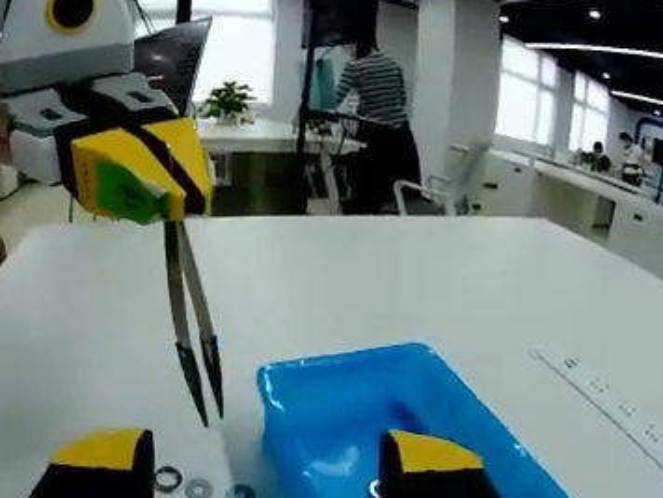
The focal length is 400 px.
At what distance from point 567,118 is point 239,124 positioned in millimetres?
5236

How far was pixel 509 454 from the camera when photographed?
0.594 ft

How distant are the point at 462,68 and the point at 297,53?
1.821 meters

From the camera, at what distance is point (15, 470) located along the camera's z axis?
0.486 feet

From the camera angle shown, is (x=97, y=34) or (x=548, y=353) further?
(x=548, y=353)

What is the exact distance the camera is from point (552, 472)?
21.5 cm

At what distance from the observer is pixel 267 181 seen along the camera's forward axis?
9.185ft

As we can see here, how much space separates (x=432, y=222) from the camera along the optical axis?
76.8 centimetres

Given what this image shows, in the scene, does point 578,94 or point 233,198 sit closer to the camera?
point 233,198

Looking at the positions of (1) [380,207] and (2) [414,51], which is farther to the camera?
(2) [414,51]

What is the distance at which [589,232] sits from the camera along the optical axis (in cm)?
305.0

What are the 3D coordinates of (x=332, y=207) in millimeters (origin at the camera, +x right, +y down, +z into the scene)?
(8, -246, 2351)

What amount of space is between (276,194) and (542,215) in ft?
6.759

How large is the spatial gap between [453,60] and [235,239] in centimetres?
382.7

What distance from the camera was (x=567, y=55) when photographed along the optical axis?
4.803 m

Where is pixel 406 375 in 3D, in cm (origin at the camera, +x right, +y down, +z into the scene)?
(5.5, 8.8, 26.4)

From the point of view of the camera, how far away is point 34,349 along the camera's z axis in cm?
25.5

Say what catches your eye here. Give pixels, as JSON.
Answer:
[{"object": "person", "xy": [378, 110]}, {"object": "thin metal tweezers", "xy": [179, 306]}]
